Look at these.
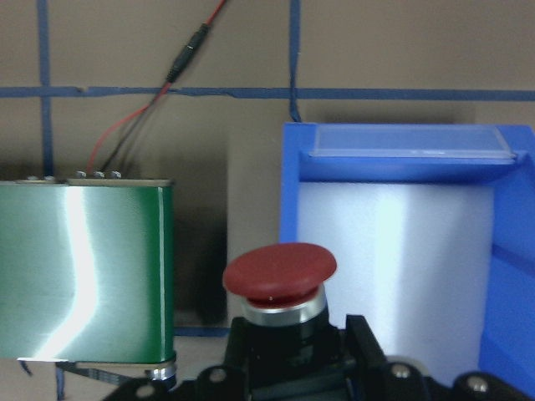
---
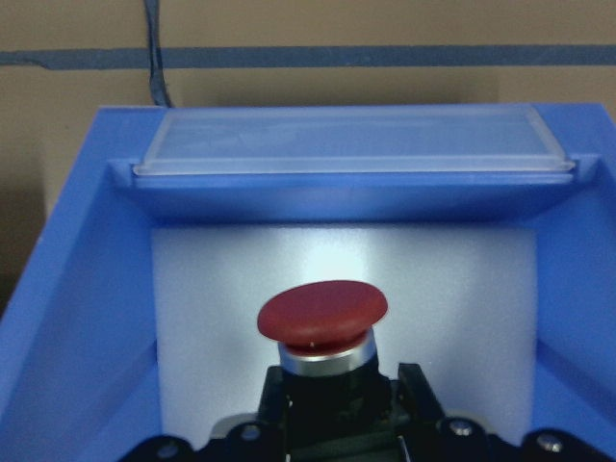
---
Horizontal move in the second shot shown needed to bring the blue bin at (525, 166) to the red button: left.
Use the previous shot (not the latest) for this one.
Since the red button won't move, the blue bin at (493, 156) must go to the left in the image to meet it.
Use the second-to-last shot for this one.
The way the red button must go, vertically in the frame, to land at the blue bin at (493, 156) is up.
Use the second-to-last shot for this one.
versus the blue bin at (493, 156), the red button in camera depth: closer
